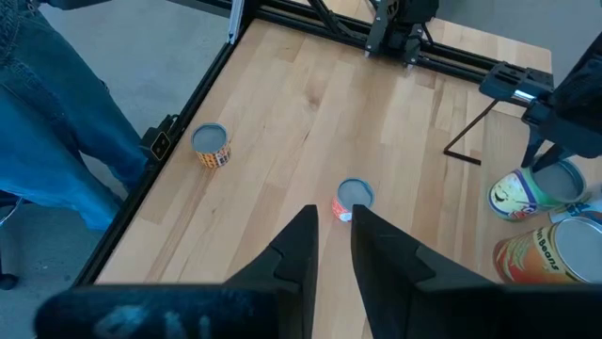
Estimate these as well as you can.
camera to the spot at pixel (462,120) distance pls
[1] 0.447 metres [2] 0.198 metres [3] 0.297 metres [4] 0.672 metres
[4]
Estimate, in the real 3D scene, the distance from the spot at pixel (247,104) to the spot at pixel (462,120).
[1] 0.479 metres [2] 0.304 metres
[1]
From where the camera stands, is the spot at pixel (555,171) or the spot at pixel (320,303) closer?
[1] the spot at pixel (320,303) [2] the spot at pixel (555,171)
[2]
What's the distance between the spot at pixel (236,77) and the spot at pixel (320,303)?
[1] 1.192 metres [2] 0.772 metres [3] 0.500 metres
[3]
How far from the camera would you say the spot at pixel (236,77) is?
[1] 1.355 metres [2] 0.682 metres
[2]
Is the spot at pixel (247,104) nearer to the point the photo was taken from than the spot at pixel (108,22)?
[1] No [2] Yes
[2]
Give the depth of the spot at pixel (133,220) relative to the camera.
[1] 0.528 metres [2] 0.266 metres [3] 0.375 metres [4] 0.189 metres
[1]
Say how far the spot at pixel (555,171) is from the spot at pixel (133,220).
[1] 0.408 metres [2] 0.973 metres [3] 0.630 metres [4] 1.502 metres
[3]
